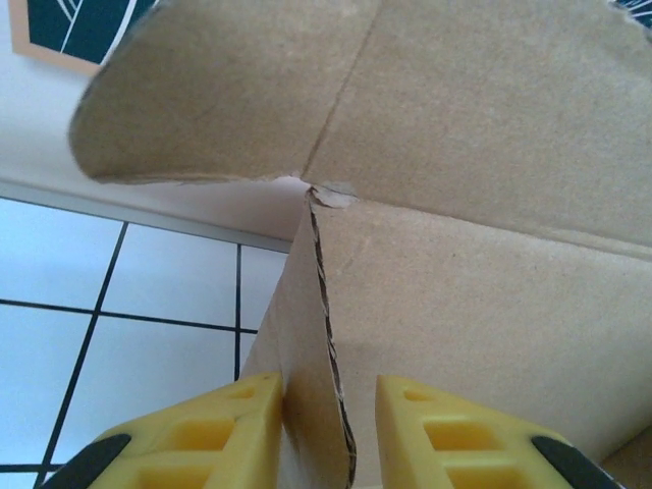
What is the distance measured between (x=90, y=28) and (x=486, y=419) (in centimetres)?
34.4

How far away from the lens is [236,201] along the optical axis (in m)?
0.395

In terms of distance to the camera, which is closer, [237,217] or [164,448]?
[164,448]

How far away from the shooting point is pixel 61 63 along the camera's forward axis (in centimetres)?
29.6

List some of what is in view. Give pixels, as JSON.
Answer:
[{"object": "paper box", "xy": [458, 306]}]

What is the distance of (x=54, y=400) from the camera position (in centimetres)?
23.0

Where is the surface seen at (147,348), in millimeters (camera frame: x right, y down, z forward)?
(-121, 70, 274)

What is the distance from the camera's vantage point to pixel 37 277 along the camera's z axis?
280 millimetres

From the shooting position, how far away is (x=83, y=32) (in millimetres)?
285

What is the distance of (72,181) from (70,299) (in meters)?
0.128

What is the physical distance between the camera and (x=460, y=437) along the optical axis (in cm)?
7.2

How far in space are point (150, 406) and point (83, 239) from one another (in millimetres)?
152

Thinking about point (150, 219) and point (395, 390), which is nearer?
point (395, 390)

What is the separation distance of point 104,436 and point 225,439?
2.0 cm

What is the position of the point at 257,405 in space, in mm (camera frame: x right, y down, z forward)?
(-12, 29, 74)

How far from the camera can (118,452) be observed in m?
0.060

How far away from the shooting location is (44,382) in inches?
9.22

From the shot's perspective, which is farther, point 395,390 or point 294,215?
point 294,215
